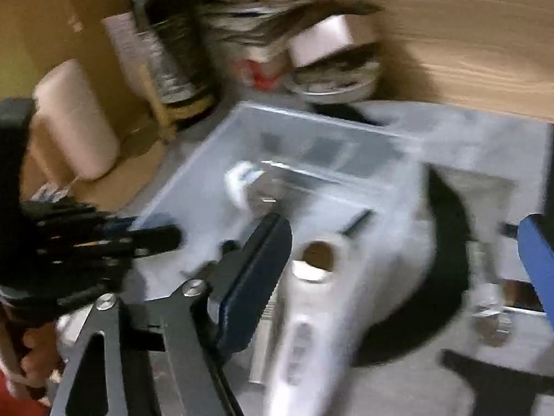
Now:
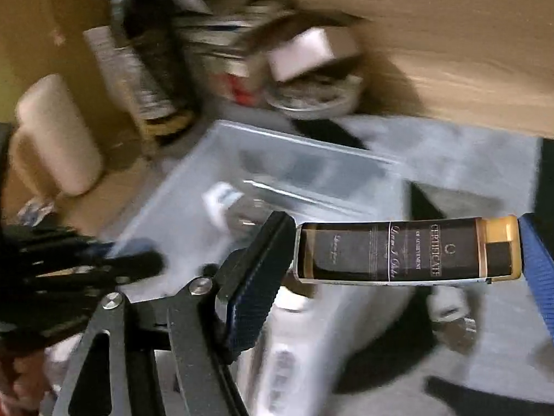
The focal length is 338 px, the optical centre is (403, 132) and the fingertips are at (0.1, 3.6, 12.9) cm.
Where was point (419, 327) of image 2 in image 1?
[436, 301]
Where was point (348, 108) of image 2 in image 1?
[366, 92]
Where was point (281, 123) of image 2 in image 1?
[301, 107]
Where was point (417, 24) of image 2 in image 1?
[433, 13]
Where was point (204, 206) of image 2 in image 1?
[224, 184]
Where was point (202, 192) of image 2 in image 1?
[223, 171]
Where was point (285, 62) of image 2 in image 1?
[305, 48]
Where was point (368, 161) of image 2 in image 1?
[386, 143]
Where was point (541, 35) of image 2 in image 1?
[553, 25]
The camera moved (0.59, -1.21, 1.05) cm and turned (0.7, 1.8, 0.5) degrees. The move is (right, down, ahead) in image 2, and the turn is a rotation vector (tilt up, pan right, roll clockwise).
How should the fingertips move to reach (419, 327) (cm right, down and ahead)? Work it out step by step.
Same point in image 1: (436, 301)
Lens distortion: too large to triangulate
Depth by eye: about 19.7 cm
Right of the camera: about 1.0 cm
Down from the camera: about 12.9 cm
From the fingertips = (right, down, depth) - fingertips = (1.0, 12.9, 19.7) - (0.1, 3.6, 12.9) = (0.9, 9.3, 6.8) cm
Is that point where the fingertips would close? no
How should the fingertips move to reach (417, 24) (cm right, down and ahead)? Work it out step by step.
Same point in image 1: (433, 13)
Lens distortion: small
Corrected for the turn = (433, 13) rotated by (-0.7, -1.8, -0.5) degrees = (421, 18)
Disparity in y = 18 - 24 = -6 px, too small to triangulate
Depth by eye: about 34.6 cm
Right of the camera: about 1.5 cm
Down from the camera: about -11.5 cm
From the fingertips = (right, down, depth) - fingertips = (1.5, -11.5, 34.6) - (0.1, 3.6, 12.9) = (1.4, -15.1, 21.7) cm
Is that point where the fingertips would close? no
